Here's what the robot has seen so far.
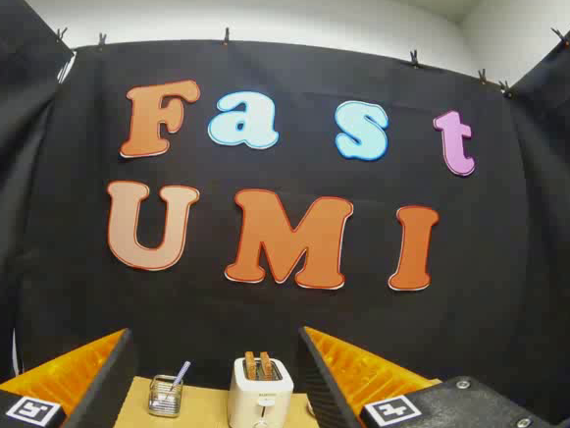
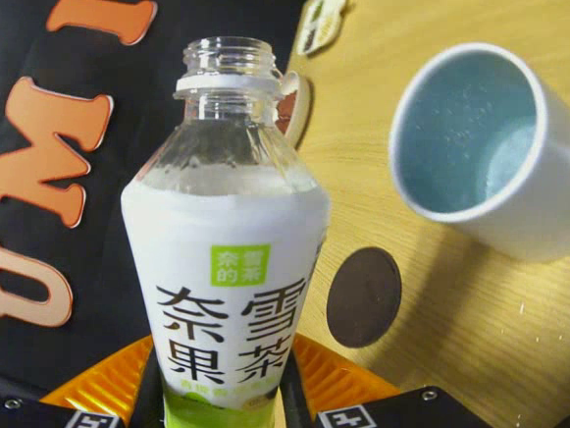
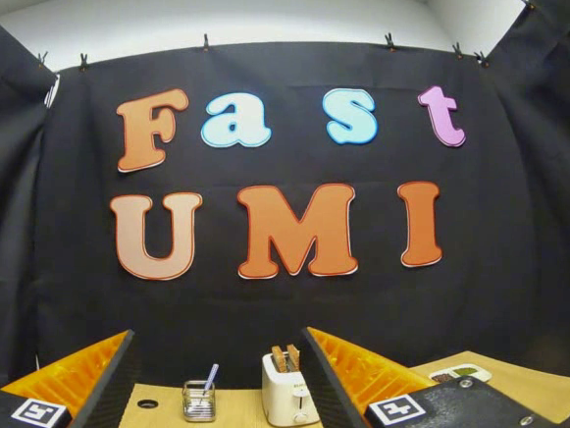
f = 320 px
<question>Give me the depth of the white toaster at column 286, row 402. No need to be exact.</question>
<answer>Around 59 centimeters</answer>
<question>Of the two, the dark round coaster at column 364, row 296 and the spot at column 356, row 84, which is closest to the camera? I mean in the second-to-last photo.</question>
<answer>The dark round coaster at column 364, row 296</answer>
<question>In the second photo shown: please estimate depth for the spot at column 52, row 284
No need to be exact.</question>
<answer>Around 66 centimeters</answer>
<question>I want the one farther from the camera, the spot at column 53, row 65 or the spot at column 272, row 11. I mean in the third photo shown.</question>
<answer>The spot at column 272, row 11</answer>
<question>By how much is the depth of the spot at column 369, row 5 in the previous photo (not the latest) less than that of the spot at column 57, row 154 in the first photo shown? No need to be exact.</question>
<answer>46 centimeters</answer>
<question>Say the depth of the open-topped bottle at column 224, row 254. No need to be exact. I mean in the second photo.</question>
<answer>Around 7 centimeters</answer>
